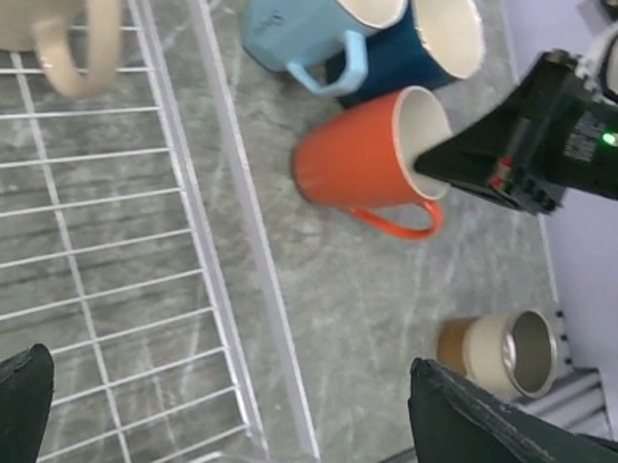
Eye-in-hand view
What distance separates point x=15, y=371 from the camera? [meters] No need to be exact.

That's 0.12 m.

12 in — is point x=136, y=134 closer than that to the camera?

no

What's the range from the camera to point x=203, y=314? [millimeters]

442 mm.

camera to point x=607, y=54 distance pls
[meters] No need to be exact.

Looks like 0.43 m.

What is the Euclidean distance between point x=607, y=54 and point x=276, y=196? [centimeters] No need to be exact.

roughly 25 cm

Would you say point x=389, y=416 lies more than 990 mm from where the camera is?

no

